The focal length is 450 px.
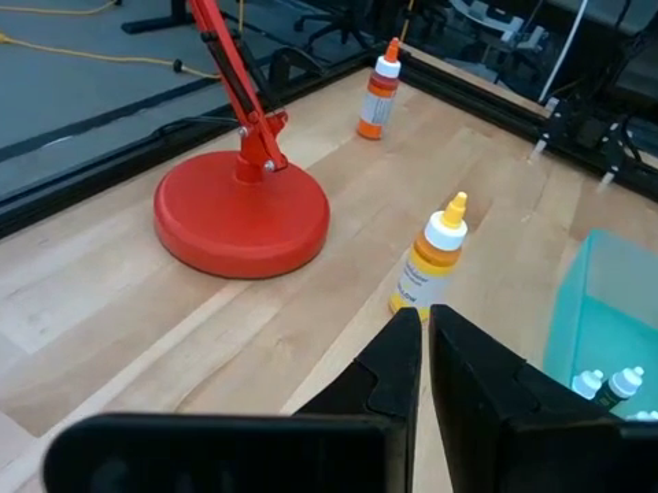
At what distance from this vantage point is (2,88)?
2.07 meters

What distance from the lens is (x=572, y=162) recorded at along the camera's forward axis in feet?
2.06

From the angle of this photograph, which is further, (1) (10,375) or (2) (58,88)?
(2) (58,88)

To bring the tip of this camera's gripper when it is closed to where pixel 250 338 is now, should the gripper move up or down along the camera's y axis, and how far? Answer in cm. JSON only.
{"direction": "down", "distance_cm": 4.4}

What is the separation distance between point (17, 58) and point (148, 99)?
0.65 m

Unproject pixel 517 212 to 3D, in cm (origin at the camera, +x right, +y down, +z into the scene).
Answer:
(22.3, -4.0, 50.5)

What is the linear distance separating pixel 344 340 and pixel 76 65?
2581 millimetres

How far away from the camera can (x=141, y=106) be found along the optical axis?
218.1cm

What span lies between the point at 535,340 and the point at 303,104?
409mm

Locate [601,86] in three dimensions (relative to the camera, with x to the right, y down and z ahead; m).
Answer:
(0.370, -0.217, 0.568)

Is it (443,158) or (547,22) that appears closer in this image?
(443,158)

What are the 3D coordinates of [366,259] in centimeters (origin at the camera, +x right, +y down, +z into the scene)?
(3.5, 1.2, 39.7)

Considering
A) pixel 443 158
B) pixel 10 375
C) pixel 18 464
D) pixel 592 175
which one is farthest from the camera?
pixel 592 175

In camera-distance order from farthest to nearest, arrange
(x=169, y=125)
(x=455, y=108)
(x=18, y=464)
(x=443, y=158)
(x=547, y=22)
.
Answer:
1. (x=547, y=22)
2. (x=455, y=108)
3. (x=443, y=158)
4. (x=169, y=125)
5. (x=18, y=464)

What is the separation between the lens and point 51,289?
317mm

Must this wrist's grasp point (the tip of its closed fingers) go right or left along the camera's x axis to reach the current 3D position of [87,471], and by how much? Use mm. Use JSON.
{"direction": "left", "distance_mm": 40}

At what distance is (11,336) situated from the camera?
0.29m

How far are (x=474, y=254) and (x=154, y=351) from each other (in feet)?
0.98

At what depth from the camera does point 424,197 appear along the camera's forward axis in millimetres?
489

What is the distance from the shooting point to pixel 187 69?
8.301ft

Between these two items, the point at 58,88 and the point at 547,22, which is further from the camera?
the point at 58,88

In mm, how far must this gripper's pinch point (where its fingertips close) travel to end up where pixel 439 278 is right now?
225

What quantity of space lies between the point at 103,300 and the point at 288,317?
12.6cm

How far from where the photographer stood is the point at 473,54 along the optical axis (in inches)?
119.40

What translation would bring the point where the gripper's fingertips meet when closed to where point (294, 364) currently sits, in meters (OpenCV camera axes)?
(-0.044, 0.061, 0.198)

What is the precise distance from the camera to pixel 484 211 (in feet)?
1.61

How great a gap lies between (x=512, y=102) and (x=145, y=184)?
2.002 feet
